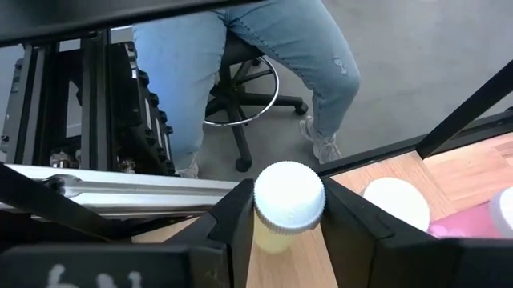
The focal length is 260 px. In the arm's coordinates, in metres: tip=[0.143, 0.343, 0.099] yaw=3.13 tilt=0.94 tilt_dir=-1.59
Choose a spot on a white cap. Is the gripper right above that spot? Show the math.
White cap: pixel (289, 188)
Going straight down, the gripper lands at: (284, 190)
Gap right in the image ≈ 0.000 m
Gap up in the image ≈ -0.005 m
Image right, in the arm's axes = (cos(yaw), sin(yaw)) = (cos(3.13), sin(3.13)) = (-1.000, 0.012)
Image up, in the arm's axes = (-sin(yaw), cos(yaw)) = (-0.012, -1.000)
Move = gap right · image right + gap up · image up = 0.000 · (-1.000, 0.012) + (-0.005) · (-0.012, -1.000) = (0.000, 0.005) m
Target = tip + move = (0.143, 0.343) + (0.000, 0.005) = (0.143, 0.348) m
Distance to move = √(0.000² + 0.005²) = 0.005 m
Lined up (within 0.02 m)? 0.005 < 0.02, so yes
